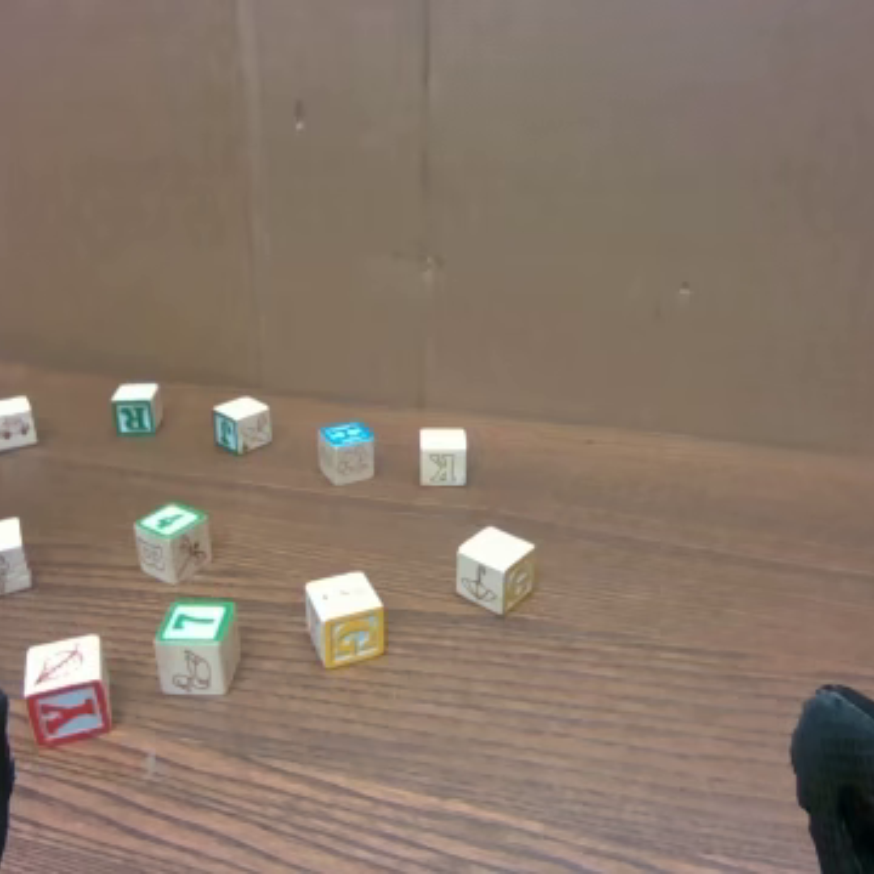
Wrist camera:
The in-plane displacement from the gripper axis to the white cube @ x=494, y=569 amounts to 3.5 centimetres to the right and 15.5 centimetres down.
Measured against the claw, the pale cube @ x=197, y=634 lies left.
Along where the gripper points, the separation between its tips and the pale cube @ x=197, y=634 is 20.4 centimetres.
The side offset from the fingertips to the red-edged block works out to 14.6 centimetres to the left.
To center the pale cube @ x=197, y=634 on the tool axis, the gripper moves 9.9 centimetres to the left and 15.2 centimetres down.
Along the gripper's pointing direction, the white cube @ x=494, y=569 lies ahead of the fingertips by 26.0 centimetres.
